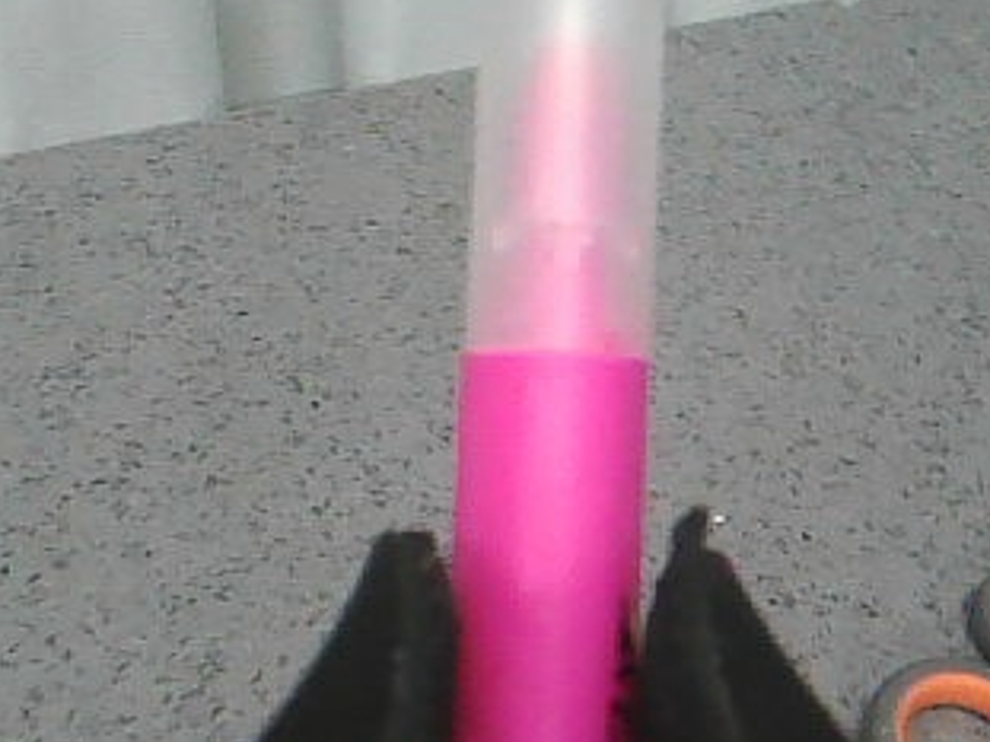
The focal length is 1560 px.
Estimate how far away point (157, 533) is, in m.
0.358
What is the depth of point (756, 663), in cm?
9.4
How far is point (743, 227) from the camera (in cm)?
46.1
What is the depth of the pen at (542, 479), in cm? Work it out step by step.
Physical size ≈ 1.3 cm
Opposite edges: (461, 476), (645, 484)
Apparent size = sqrt((645 - 461)^2 + (484 - 476)^2) = 184 px
Distance from the camera = focal length * physical size / apparent size = 1560 * 1.3 / 184 = 11.0 cm
